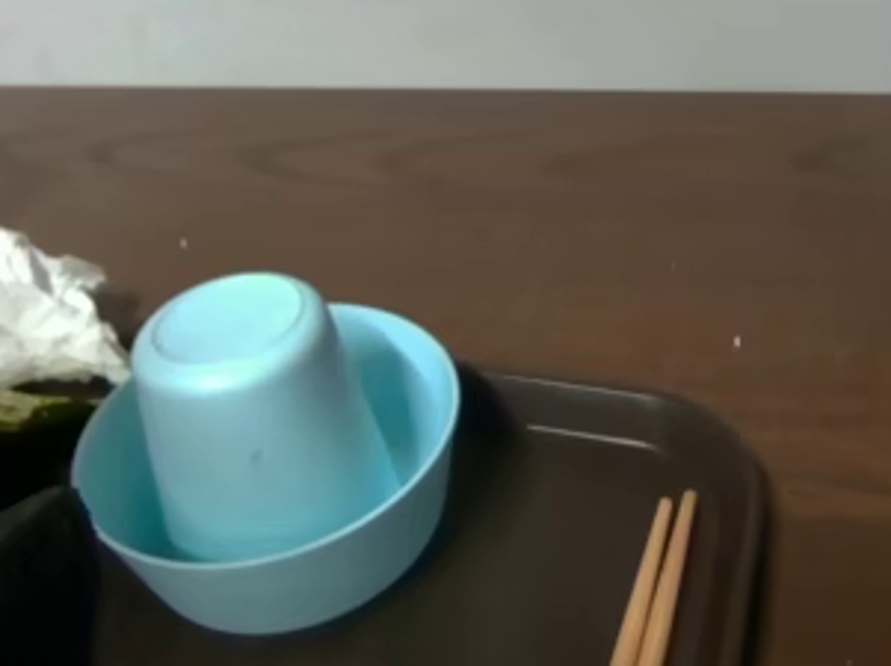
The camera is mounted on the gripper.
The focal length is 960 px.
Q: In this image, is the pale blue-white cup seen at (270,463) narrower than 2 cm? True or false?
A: false
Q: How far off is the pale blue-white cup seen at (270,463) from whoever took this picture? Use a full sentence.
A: The estimated depth of the pale blue-white cup seen at (270,463) from the camera is 26.6 cm.
